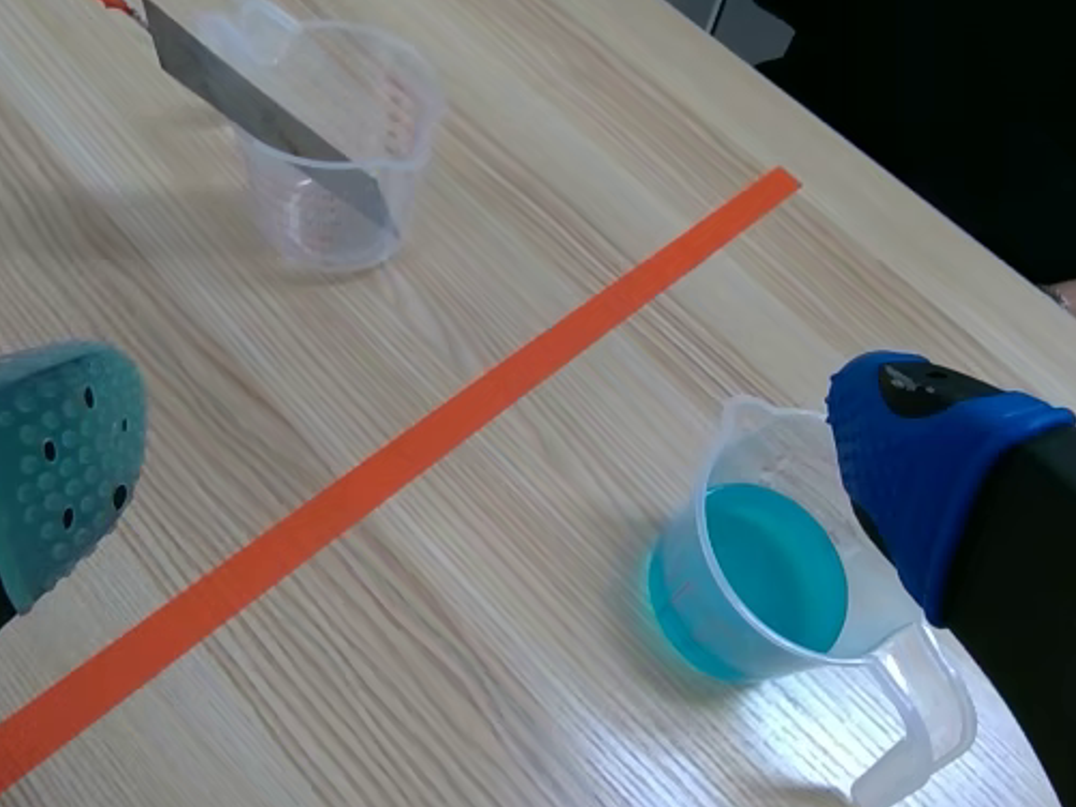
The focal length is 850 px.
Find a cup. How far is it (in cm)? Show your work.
Location: (359, 84)
Edge pixels: (306, 21), (382, 263)
Size in pixels = sqrt((382 - 306)^2 + (263 - 21)^2) = 254 px
Physical size: about 11.4 cm
Distance = focal length * physical size / size in pixels = 850 * 11.4 / 254 = 38.1 cm
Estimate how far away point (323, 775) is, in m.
0.30
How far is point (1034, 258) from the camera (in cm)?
67.7
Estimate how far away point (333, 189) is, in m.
0.35
